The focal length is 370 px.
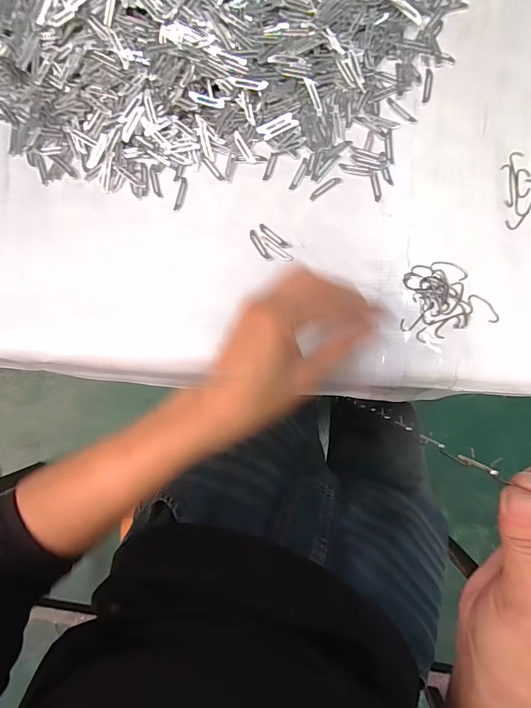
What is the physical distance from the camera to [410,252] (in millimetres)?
339

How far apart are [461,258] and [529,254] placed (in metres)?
0.059

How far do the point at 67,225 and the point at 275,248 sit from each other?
0.200 metres

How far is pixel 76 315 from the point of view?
0.360 meters

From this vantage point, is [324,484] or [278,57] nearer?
[278,57]

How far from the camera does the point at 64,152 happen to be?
354mm

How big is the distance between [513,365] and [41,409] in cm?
123.0

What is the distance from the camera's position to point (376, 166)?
341 mm

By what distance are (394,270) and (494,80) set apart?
0.190 metres

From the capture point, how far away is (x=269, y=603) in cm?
31.6

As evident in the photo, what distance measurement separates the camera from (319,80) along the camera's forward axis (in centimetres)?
33.5

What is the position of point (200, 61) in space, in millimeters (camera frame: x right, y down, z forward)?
(-56, -253, 323)

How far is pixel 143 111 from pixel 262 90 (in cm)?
10.9

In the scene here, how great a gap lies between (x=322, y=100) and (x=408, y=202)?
121 mm

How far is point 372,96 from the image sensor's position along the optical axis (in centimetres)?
33.9

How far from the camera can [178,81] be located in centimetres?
32.9

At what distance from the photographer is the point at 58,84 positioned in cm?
34.5

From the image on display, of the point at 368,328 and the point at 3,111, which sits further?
the point at 3,111

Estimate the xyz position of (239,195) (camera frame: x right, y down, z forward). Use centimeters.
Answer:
(-2.4, -14.8, 34.9)

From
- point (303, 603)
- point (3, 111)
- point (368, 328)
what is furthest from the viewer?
point (3, 111)

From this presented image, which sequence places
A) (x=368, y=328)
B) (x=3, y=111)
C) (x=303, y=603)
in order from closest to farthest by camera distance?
1. (x=368, y=328)
2. (x=303, y=603)
3. (x=3, y=111)

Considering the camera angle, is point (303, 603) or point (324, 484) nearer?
point (303, 603)

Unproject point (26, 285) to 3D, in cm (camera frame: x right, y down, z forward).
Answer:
(-22.8, -6.6, 35.8)
